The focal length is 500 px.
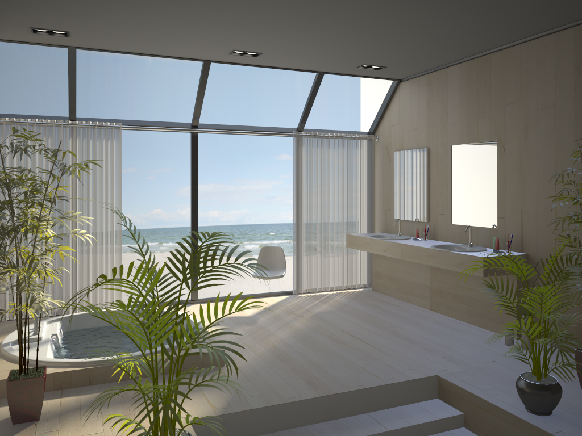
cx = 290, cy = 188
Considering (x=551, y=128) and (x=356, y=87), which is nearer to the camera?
(x=551, y=128)

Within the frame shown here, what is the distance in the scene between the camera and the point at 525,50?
15.2 feet

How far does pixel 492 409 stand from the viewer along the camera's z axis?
10.6ft

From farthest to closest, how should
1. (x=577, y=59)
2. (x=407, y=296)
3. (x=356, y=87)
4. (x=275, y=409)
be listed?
1. (x=356, y=87)
2. (x=407, y=296)
3. (x=577, y=59)
4. (x=275, y=409)

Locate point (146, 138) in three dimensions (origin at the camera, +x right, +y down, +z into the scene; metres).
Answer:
(-4.53, -1.56, 15.76)

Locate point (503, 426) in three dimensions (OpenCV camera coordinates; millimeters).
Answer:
(1327, 1490, 3136)

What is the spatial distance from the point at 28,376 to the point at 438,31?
4044 mm

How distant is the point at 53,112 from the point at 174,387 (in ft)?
46.5

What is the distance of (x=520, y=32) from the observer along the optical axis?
4447 millimetres

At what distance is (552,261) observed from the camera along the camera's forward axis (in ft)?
10.5

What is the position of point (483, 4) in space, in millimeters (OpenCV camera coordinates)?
(1437, -1372, 3757)

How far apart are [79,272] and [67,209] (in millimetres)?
701

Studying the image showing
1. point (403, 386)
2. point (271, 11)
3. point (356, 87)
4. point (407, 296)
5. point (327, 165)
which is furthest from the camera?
point (356, 87)

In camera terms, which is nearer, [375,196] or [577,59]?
[577,59]

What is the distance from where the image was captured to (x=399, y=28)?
14.2ft

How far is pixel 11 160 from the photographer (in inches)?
203

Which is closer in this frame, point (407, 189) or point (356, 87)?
point (407, 189)

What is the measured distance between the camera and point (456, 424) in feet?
11.3

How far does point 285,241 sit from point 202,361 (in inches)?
512

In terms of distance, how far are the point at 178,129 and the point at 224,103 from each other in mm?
10897

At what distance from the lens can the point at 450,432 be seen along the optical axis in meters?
3.38

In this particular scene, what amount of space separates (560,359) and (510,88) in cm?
244

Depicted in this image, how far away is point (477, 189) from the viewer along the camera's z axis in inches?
204
